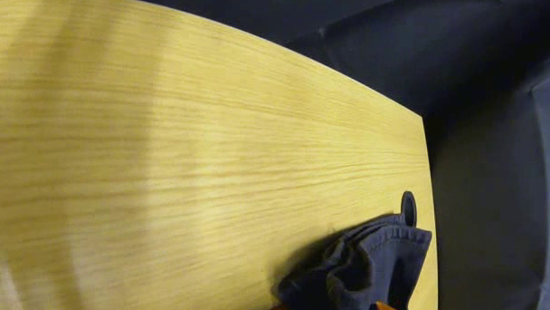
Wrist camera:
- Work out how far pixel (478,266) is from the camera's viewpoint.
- 33 centimetres
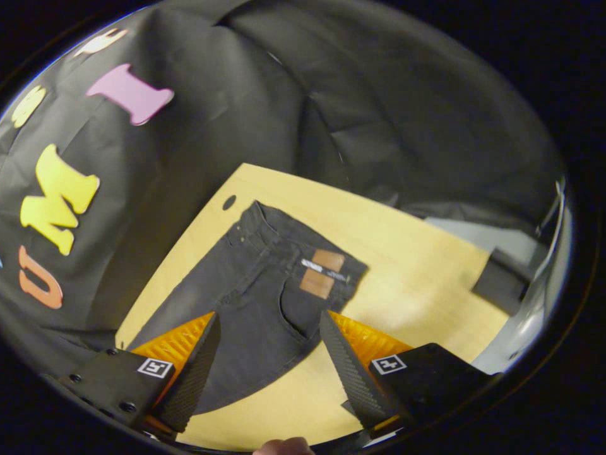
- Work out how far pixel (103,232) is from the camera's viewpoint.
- 33 centimetres
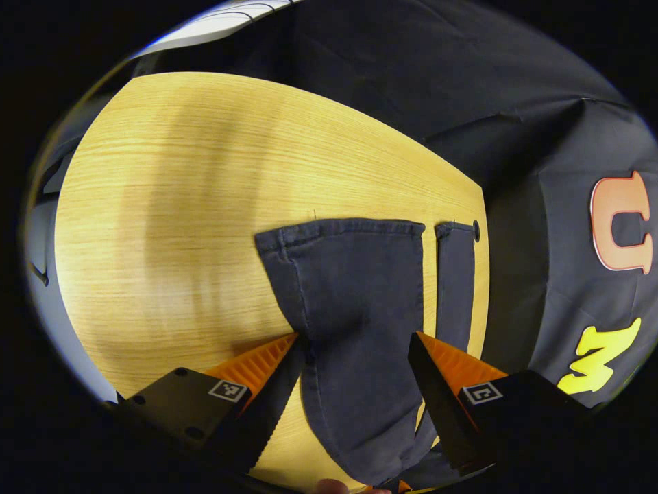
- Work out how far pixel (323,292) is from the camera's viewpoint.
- 17 centimetres
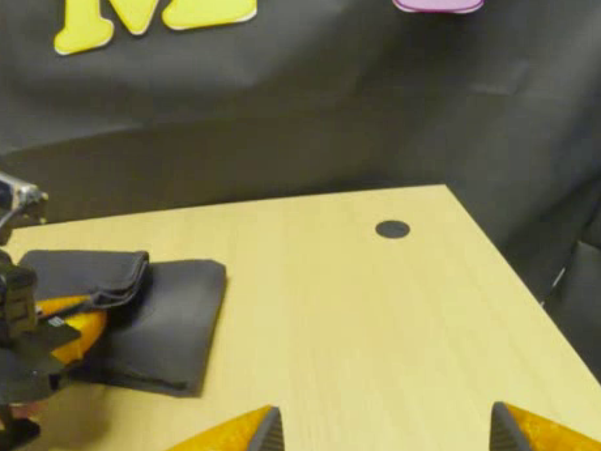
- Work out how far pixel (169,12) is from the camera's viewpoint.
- 59 centimetres
